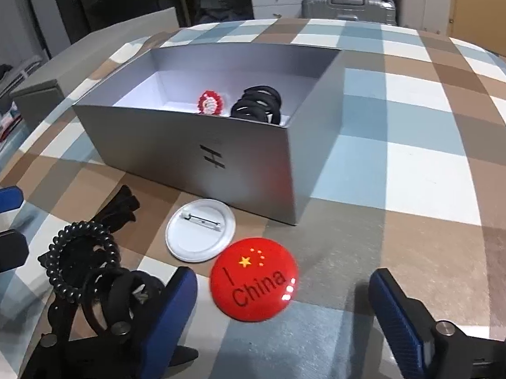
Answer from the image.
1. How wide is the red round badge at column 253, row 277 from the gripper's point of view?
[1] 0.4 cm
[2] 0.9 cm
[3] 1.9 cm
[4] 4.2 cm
[4] 4.2 cm
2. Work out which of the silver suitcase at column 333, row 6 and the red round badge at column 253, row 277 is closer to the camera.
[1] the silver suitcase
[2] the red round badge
[2] the red round badge
